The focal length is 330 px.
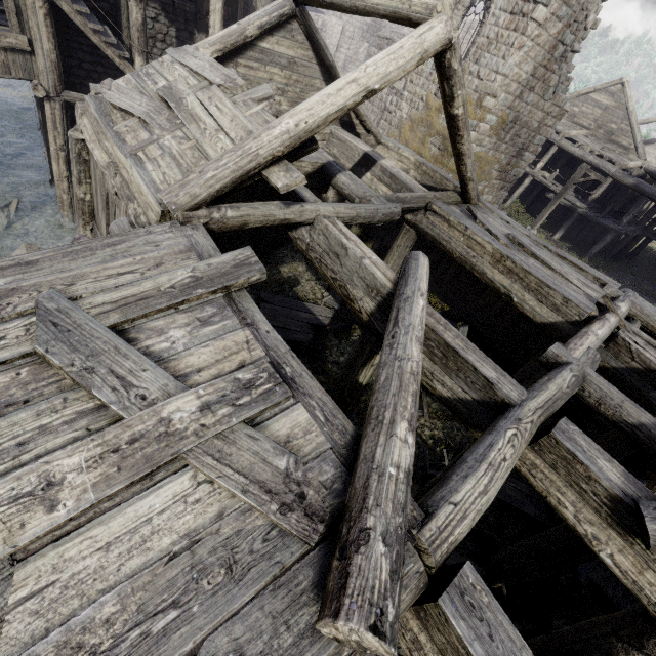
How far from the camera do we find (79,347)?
2.83 metres

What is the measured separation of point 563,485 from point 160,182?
21.8 feet

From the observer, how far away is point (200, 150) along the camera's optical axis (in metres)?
5.22

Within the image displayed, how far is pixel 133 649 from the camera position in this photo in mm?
1854

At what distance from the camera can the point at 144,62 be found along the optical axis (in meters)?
10.1

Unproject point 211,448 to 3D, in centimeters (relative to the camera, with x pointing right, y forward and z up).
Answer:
(-90, 253, -93)

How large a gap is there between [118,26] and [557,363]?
15.9 m

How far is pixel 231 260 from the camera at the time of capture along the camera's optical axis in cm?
382

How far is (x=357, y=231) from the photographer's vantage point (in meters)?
14.0

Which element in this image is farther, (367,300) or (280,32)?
(280,32)

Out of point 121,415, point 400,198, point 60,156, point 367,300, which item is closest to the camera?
point 121,415

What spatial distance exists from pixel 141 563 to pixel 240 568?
619mm

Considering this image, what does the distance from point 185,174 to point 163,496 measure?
4503mm

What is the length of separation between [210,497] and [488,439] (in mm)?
2688

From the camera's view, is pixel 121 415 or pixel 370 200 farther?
pixel 370 200

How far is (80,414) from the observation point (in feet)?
8.46

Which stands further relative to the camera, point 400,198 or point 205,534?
point 400,198

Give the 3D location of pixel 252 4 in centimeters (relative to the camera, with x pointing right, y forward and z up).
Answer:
(-282, 1226, 1209)

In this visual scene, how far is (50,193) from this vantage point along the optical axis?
1312cm

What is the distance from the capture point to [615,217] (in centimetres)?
2267

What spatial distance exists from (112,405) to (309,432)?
5.17 ft

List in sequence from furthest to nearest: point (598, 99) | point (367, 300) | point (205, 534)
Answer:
point (598, 99) → point (367, 300) → point (205, 534)

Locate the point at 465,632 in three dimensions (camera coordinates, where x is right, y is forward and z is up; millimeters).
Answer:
(909, 2162, -2010)
